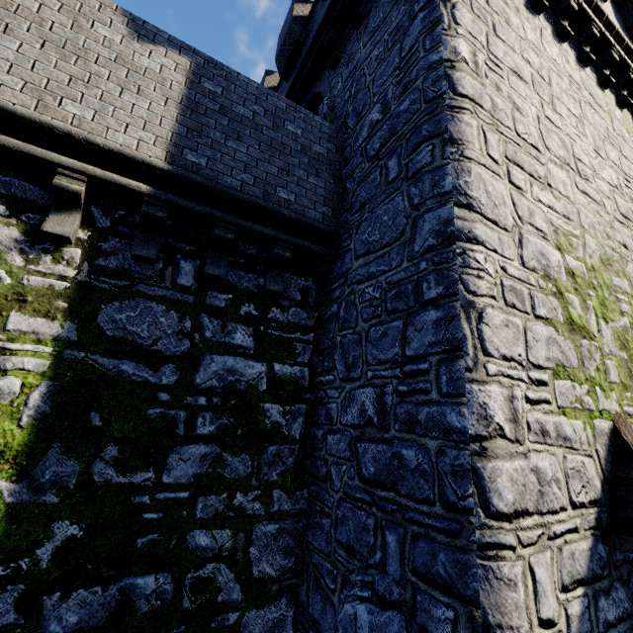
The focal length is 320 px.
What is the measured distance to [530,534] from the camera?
287cm

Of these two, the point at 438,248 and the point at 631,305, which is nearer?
the point at 438,248

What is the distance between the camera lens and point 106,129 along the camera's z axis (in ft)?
14.2

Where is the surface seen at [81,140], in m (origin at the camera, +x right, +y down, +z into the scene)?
(-3.06, -2.28, 4.12)

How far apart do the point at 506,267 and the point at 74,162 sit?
5577 millimetres

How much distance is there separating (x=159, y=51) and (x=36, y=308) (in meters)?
4.33

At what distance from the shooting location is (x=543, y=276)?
4.12 meters

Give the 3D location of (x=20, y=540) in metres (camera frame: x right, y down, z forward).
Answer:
(-3.18, 2.40, 3.39)

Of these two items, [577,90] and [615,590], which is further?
[577,90]

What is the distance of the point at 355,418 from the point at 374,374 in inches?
27.3

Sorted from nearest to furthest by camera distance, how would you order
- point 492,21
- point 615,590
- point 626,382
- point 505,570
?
point 505,570 < point 615,590 < point 626,382 < point 492,21

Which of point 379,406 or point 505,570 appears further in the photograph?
point 379,406

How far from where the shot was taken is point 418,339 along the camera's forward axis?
141 inches

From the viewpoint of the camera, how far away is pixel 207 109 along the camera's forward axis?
5.16 meters

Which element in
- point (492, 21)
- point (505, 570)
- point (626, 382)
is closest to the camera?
point (505, 570)

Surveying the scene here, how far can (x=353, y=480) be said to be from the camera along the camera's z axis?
4.08 metres

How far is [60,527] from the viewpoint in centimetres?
357

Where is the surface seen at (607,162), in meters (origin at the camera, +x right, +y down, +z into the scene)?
(6.11, -3.23, 6.64)

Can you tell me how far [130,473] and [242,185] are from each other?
4.42 m

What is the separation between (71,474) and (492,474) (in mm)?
4566

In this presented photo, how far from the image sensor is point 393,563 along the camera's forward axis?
10.7ft

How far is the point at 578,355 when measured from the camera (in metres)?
4.08

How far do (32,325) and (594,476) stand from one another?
686 cm
